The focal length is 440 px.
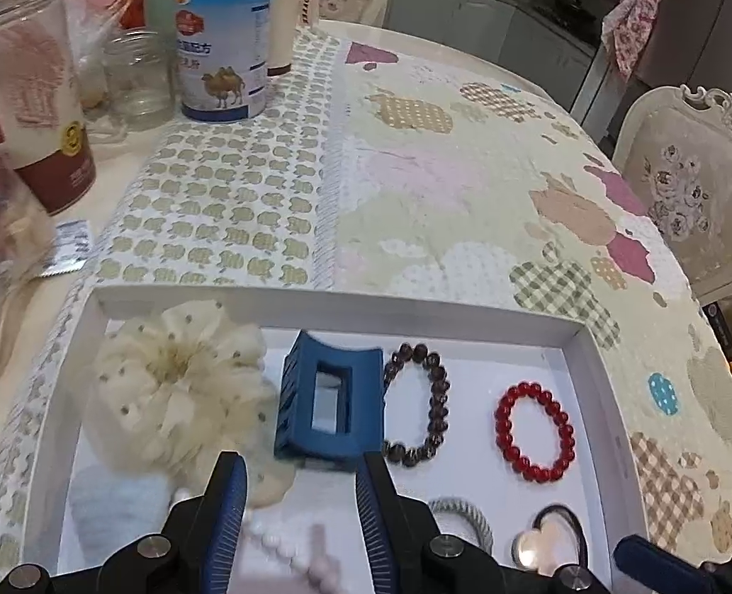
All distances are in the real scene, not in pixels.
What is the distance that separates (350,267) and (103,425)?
204mm

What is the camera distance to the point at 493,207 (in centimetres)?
41.5

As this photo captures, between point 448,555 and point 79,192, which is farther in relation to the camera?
point 79,192

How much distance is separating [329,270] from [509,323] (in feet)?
0.433

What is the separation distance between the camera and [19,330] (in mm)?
230

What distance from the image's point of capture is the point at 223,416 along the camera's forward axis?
7.46 inches

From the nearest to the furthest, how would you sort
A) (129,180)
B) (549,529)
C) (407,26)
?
(549,529) → (129,180) → (407,26)

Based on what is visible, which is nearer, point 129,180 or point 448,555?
point 448,555

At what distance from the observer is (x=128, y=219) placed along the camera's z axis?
0.311 metres

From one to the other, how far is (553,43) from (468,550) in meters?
2.912

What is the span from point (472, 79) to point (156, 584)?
2.583 ft

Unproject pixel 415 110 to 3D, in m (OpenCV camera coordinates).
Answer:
(0.070, -0.242, 0.527)

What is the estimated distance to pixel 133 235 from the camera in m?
0.298

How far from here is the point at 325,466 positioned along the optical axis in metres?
0.217

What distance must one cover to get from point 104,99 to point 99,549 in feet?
1.468

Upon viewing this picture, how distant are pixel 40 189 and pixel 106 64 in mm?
172

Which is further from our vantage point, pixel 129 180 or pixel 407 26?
pixel 407 26

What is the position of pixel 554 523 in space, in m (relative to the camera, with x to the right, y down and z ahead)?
(0.118, 0.129, 0.218)

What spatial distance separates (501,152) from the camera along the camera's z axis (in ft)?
1.650

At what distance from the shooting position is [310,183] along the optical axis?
0.376 metres

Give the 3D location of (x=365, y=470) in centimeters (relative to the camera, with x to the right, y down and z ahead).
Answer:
(0.1, 4.5, 10.9)

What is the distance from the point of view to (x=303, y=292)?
25.3cm

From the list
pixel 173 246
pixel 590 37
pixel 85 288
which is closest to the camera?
pixel 85 288
